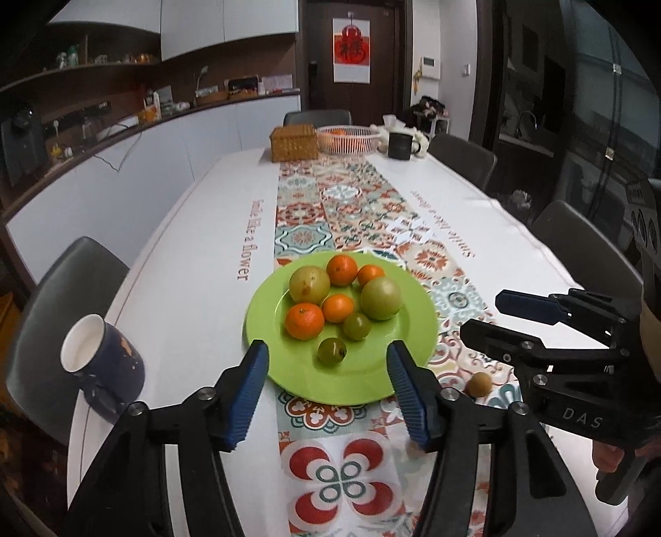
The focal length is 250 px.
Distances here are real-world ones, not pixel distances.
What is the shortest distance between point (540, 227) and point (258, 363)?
0.659 meters

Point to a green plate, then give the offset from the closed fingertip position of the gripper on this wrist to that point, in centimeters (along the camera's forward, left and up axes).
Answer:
[364, 379], offset (10.1, -3.6, -6.0)

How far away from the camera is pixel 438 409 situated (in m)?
0.073

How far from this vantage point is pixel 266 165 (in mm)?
769

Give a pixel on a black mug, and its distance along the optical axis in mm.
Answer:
(400,146), 769 mm

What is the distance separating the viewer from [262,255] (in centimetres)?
40.1

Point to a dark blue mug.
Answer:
(103, 363)

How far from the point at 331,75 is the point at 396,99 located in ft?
2.104

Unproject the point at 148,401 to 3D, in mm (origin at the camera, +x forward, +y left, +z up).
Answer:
(213, 204, -137)

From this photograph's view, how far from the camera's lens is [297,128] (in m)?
0.826

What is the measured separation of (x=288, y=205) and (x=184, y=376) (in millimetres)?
404

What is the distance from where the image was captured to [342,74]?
1681mm

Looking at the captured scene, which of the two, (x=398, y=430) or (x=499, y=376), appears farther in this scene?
(x=499, y=376)

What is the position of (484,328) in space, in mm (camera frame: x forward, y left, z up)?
(125, -90, -27)

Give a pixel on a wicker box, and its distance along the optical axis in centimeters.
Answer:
[294,142], 74.4 centimeters

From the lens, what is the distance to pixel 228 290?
34.2 centimetres

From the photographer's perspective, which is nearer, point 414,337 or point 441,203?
point 414,337

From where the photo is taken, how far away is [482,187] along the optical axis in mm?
658

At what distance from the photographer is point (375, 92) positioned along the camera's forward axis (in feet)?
6.003

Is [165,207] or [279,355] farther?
[165,207]

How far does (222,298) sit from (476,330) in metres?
0.309
